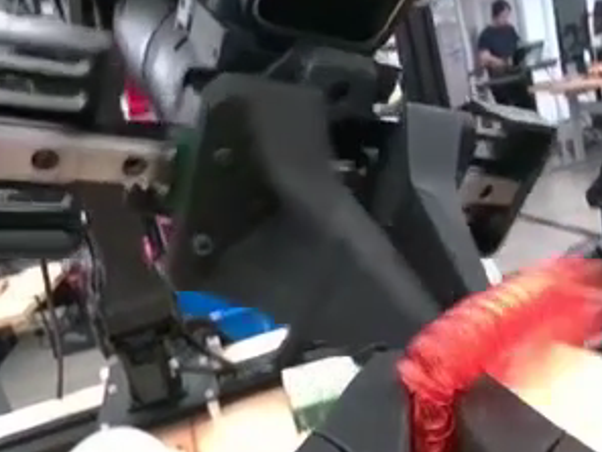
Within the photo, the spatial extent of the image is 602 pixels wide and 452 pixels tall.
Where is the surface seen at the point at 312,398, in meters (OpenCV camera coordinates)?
(0.011, 0.159, 0.601)

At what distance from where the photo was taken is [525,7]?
16.542 ft

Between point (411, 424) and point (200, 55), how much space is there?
0.14 metres

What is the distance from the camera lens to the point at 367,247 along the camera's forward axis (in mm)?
146

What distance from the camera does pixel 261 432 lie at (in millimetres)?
617

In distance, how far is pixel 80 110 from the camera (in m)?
0.16

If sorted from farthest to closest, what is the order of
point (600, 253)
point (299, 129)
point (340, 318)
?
point (600, 253), point (299, 129), point (340, 318)

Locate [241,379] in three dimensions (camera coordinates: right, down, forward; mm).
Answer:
(-63, 164, 700)

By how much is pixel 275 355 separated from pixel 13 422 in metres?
0.32

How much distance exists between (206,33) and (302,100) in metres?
0.04

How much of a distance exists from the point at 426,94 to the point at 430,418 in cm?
64.1

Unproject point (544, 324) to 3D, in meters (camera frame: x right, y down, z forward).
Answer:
(0.037, 0.015, 0.097)

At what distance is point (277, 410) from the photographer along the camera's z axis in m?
0.65

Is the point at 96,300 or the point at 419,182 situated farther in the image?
the point at 96,300

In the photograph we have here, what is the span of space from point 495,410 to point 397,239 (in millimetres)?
90

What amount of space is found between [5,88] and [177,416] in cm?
57.5

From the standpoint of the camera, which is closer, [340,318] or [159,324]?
[340,318]

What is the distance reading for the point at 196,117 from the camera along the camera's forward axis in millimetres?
160

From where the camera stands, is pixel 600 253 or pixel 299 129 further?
pixel 600 253

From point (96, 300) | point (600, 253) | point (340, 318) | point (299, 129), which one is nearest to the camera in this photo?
point (340, 318)

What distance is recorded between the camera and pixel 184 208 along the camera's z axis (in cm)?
16.4

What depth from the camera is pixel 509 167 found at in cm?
22.6

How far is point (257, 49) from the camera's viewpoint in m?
0.19
